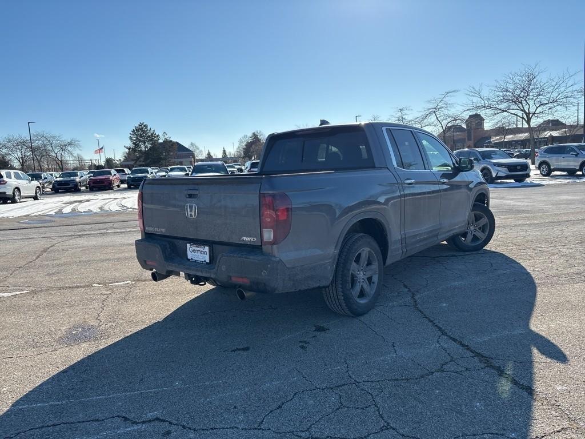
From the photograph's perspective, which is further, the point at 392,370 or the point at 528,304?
the point at 528,304

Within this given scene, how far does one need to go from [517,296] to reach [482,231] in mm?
2349

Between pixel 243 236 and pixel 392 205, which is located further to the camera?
pixel 392 205

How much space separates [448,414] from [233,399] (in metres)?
1.38

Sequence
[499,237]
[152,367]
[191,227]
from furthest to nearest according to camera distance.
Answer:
[499,237] > [191,227] > [152,367]

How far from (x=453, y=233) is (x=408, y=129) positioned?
1.68 m

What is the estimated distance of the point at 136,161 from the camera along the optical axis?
7662cm

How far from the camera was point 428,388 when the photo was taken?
9.52 ft

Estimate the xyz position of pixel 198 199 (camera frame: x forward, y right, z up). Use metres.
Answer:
(3.81, -0.85, 0.18)

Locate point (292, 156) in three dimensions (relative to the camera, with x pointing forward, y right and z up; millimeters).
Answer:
(5227, 4, 778)

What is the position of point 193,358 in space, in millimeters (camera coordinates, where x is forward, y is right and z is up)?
(3471, -811, -1133)

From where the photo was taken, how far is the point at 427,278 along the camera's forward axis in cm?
542

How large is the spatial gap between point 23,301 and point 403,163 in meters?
4.82

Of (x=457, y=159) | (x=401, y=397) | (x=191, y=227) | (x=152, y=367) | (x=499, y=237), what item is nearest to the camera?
(x=401, y=397)

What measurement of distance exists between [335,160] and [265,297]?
1768mm

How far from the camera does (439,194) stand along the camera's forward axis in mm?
5426

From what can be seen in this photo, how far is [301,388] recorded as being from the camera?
295 cm

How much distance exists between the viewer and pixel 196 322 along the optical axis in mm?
4223

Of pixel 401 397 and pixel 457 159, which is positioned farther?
pixel 457 159

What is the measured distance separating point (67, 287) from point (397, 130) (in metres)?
4.71

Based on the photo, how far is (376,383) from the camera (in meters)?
2.98

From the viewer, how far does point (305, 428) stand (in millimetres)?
2523

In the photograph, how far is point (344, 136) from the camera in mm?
4805
